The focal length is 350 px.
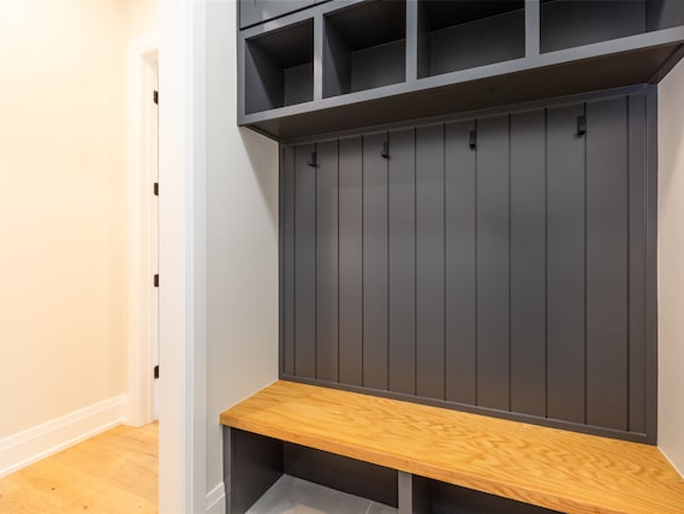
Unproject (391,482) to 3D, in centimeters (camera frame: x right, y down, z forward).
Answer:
(22, 101, 156)

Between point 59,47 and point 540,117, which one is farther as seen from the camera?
point 59,47

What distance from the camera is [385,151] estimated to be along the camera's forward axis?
5.43 ft

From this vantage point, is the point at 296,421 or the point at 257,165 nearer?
the point at 296,421

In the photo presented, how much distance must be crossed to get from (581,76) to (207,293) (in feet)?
5.17

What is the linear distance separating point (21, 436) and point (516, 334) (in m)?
2.52

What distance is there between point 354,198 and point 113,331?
5.97ft

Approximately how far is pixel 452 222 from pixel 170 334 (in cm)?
125

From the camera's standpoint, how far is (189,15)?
132 cm

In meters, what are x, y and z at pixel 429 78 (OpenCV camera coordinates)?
(0.32, -0.65, 1.26)

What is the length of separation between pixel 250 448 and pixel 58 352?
4.32 feet

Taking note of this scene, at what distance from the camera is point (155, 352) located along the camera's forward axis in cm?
238

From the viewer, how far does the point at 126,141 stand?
233 centimetres

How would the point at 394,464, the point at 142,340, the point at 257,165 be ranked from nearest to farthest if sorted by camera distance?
1. the point at 394,464
2. the point at 257,165
3. the point at 142,340

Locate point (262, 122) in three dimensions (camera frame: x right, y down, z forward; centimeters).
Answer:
(-35, -60, 157)

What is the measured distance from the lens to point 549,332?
1.38 m

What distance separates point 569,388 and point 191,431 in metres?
1.47

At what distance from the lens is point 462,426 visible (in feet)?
4.53

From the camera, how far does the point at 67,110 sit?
2049mm

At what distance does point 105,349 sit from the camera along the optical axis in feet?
7.37

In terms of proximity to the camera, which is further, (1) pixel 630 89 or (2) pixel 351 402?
(2) pixel 351 402

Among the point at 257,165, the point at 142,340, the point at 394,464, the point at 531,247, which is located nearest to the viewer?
the point at 394,464

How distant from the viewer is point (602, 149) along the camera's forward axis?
1.29 m
